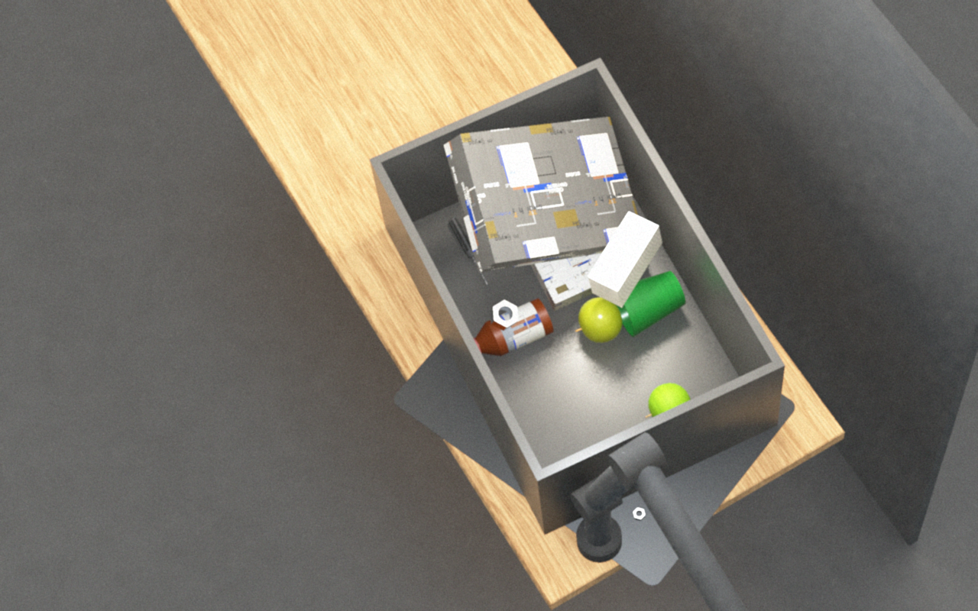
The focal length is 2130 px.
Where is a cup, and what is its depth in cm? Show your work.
Pixel: (651, 302)
Opposite edges: (638, 283), (660, 318)
Apparent span = √((660 - 638)² + (318 - 283)²) = 41 px
Actual span ≈ 6.6 cm
Depth = focal length × actual span / apparent span = 2130 × 6.6 / 41 = 342.9 cm
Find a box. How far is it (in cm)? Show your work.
Pixel: (540, 191)
Opposite edges: (532, 126), (553, 260)
Apparent span = √((553 - 532)² + (260 - 126)²) = 136 px
Actual span ≈ 21.4 cm
Depth = focal length × actual span / apparent span = 2130 × 21.4 / 136 = 335.2 cm
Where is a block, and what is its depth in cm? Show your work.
Pixel: (625, 259)
Opposite edges: (601, 297), (648, 221)
Apparent span = √((648 - 601)² + (297 - 221)²) = 89 px
Actual span ≈ 13.7 cm
Depth = focal length × actual span / apparent span = 2130 × 13.7 / 89 = 327.9 cm
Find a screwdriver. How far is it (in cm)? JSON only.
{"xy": [463, 240], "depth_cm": 346.0}
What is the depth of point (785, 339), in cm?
406.9
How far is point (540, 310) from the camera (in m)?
3.344
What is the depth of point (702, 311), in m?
3.380
